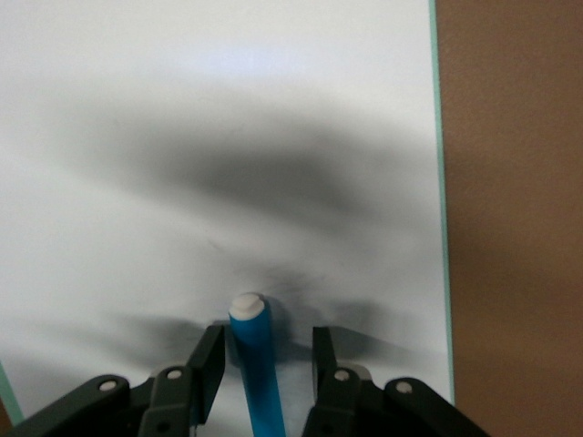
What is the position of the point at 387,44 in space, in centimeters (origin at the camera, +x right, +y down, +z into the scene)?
(3.5, -6.6, 13.2)

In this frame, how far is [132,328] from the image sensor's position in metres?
0.163

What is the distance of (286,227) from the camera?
5.91 inches

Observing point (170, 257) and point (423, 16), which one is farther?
point (170, 257)

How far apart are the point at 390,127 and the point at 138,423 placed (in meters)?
0.133

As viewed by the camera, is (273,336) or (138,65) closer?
(138,65)

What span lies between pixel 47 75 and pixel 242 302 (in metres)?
0.119

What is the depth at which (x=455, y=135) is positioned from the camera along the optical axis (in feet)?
0.466

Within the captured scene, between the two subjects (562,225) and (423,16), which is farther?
(562,225)

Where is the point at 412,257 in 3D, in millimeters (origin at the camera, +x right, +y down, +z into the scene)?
(52, 16, 153)

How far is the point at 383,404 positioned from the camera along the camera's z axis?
10.8cm

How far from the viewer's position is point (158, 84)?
136 millimetres

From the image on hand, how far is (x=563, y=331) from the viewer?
16.4cm

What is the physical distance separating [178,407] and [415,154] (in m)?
0.121

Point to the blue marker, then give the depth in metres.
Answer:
[256,365], 0.151 metres

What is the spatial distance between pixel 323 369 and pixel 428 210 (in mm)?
77

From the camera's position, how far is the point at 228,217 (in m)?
0.149

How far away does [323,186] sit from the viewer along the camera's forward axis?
0.146m
